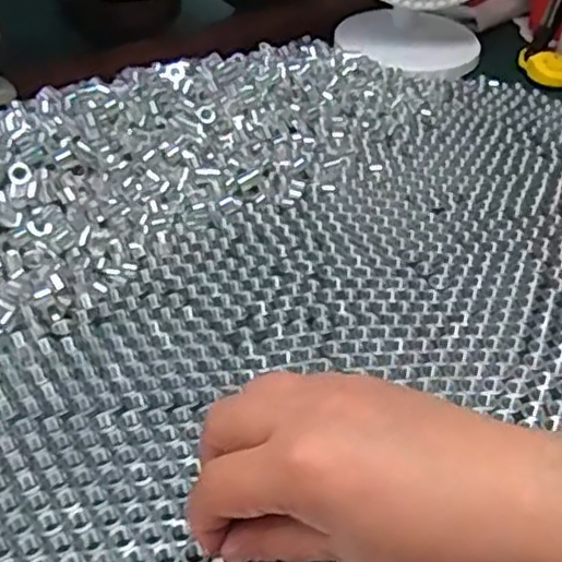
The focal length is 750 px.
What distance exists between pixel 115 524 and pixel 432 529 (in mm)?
142

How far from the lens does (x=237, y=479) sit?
0.882 ft

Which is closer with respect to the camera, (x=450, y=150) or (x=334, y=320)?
(x=334, y=320)

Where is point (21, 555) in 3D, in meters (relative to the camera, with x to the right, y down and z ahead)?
(-0.104, 0.111, 0.310)

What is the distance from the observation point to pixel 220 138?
1.724ft

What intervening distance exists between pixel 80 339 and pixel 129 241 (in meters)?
0.080

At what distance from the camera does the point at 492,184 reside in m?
0.519

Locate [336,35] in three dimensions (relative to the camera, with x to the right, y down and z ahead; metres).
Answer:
(0.053, -0.232, 0.703)

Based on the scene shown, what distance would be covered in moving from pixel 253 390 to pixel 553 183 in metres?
0.327

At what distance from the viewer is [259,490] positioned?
0.262 m

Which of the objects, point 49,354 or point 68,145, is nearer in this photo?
point 49,354

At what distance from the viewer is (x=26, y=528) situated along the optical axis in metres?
0.318

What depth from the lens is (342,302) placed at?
0.426 meters

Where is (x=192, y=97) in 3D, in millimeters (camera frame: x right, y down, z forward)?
(-63, -131, 541)

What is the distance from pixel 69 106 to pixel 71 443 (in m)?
0.233

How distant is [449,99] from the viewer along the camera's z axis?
24.23 inches

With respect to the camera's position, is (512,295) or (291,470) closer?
(291,470)

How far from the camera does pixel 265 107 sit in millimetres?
564

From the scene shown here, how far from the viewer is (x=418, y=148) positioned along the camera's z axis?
55.6 centimetres

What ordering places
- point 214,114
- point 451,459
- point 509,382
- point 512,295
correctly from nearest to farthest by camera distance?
point 451,459
point 509,382
point 512,295
point 214,114

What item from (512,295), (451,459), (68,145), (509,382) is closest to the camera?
(451,459)

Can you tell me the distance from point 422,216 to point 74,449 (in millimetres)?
265

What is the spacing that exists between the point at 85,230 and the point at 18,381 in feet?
0.350
